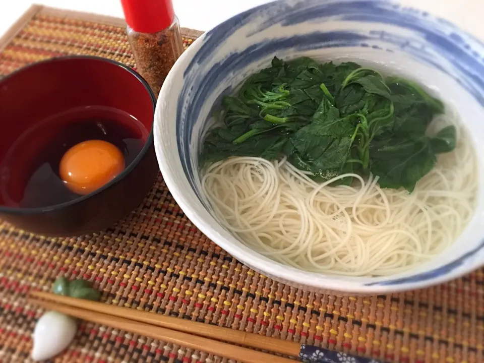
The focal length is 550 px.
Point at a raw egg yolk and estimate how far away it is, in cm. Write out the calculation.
Location: (90, 166)
Edges: (61, 178), (122, 153)
Apparent size = √((122 − 61)² + (178 − 153)²) = 66 px
Real size ≈ 3.8 cm
Depth = focal length × real size ÷ apparent size = 550 × 3.8 ÷ 66 = 31.7 cm
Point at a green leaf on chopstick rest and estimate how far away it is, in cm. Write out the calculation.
Location: (75, 289)
Edges: (54, 284), (100, 295)
Apparent size = √((100 − 54)² + (295 − 284)²) = 47 px
Real size ≈ 2.4 cm
Depth = focal length × real size ÷ apparent size = 550 × 2.4 ÷ 47 = 28.1 cm
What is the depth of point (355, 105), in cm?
31.3
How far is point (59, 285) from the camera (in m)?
0.28
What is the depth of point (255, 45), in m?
0.32
